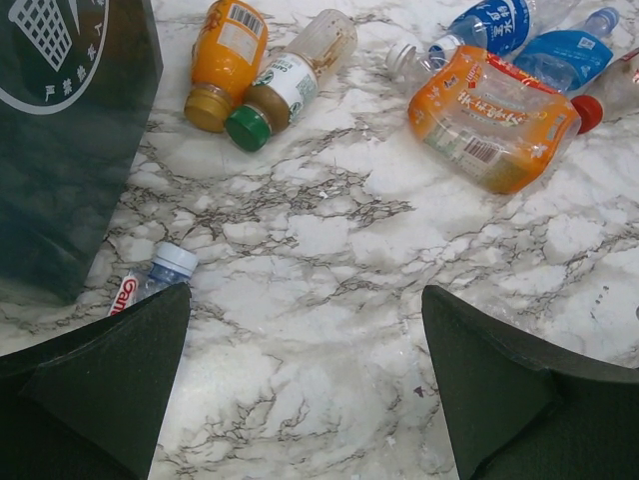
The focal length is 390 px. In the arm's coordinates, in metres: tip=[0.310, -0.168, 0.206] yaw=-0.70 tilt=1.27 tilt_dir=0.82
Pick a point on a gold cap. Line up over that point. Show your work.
Gold cap: pixel (207, 109)
Spot straight below the gripper: (278, 355)
Offset right in the picture ≈ -0.076 m
Offset up in the picture ≈ 0.207 m
Picture right, in the arm's axes = (cos(yaw), sin(yaw)) = (cos(-0.70), sin(-0.70)) = (0.765, -0.644)
Picture up, in the arm's axes = (-sin(yaw), cos(yaw)) = (0.644, 0.765)
Move = offset right × picture right + offset up × picture up = -0.076 × (0.765, -0.644) + 0.207 × (0.644, 0.765) = (0.075, 0.207) m
Goal = tip + move = (0.310, -0.168) + (0.075, 0.207) = (0.385, 0.039) m
Distance to move = √(0.075² + 0.207²) = 0.220 m
Lined up to begin with (within 0.02 m)? 0.220 ≥ 0.02, so no
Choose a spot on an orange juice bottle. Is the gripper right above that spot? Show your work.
Orange juice bottle: pixel (230, 47)
Spot straight below the gripper: (278, 355)
Offset right in the picture ≈ -0.059 m
Offset up in the picture ≈ 0.261 m
Picture right, in the arm's axes = (cos(yaw), sin(yaw)) = (cos(-0.70), sin(-0.70)) = (0.765, -0.644)
Picture up, in the arm's axes = (-sin(yaw), cos(yaw)) = (0.644, 0.765)
Move = offset right × picture right + offset up × picture up = -0.059 × (0.765, -0.644) + 0.261 × (0.644, 0.765) = (0.123, 0.238) m
Goal = tip + move = (0.310, -0.168) + (0.123, 0.238) = (0.433, 0.070) m
Distance to move = √(0.123² + 0.238²) = 0.268 m
Lined up (within 0.02 m)? 0.268 ≥ 0.02, so no
